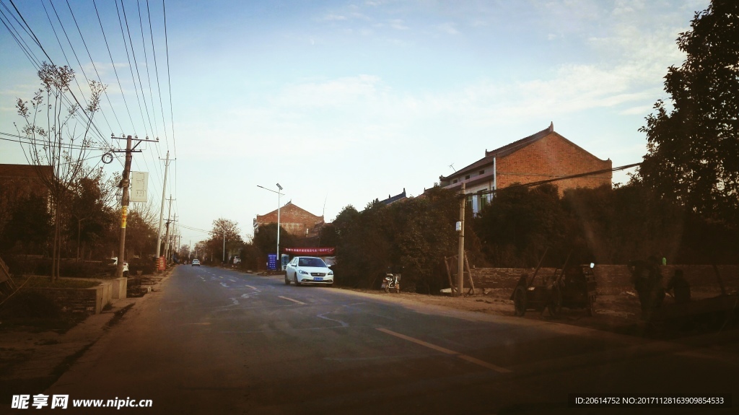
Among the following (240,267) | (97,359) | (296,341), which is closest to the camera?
(97,359)

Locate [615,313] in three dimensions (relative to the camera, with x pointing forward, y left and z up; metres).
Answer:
(15.38, -7.18, -3.10)

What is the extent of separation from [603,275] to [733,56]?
20534 mm

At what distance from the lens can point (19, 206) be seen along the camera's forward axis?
21.2m

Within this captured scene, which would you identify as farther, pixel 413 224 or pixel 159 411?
pixel 413 224

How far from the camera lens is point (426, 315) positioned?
13.8 meters

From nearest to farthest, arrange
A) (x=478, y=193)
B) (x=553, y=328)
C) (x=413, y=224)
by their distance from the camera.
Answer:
(x=553, y=328) → (x=478, y=193) → (x=413, y=224)

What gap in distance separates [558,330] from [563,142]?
40.2 meters

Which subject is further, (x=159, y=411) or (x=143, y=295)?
(x=143, y=295)

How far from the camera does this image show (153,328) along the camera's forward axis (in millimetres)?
11766

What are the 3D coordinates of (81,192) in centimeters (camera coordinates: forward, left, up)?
(2289, 1251, 66)

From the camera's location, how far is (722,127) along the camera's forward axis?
30.5 feet

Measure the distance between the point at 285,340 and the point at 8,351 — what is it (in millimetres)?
4355

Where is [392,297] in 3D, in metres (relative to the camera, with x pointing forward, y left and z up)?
(21.30, -0.92, -3.65)

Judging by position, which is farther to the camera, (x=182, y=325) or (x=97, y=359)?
(x=182, y=325)

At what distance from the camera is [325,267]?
29.0 metres

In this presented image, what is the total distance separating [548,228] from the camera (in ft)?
118

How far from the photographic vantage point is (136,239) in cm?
4856

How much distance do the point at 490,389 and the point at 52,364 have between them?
6.12 m

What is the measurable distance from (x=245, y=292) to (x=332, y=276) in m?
6.77

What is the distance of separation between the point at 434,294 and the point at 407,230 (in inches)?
137

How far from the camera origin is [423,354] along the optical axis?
7.99 meters

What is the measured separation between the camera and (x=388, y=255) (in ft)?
90.9
